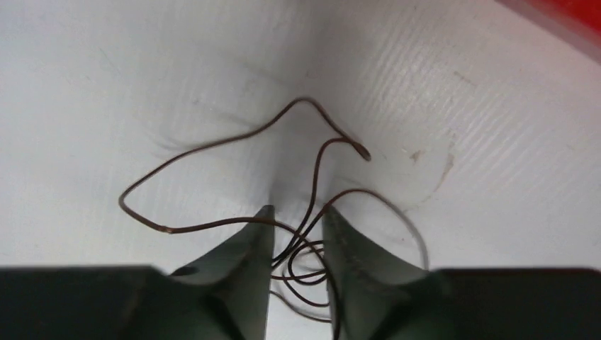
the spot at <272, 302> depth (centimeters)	19
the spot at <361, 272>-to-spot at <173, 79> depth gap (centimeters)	6
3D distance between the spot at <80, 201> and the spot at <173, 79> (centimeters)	9
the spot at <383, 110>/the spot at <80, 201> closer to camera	spot at <383, 110>
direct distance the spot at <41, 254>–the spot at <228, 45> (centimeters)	17
